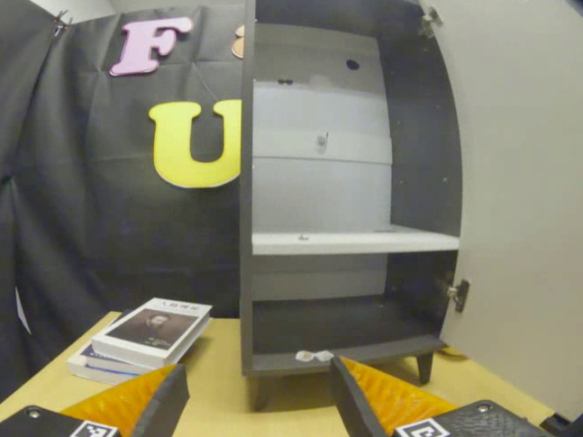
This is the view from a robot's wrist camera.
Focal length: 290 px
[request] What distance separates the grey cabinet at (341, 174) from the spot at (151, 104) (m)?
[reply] 0.639 meters.
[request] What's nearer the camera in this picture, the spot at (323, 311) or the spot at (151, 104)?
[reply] The spot at (323, 311).
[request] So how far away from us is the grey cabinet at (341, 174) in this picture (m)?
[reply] 0.673 meters.
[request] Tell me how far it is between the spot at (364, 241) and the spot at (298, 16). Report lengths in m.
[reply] 0.655 meters.
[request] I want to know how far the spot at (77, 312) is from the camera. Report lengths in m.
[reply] 0.678 meters.
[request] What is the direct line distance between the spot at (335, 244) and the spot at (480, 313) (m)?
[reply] 0.271 meters.
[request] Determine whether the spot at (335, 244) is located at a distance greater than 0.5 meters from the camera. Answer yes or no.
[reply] No.
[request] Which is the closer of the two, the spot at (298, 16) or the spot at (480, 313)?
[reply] The spot at (480, 313).
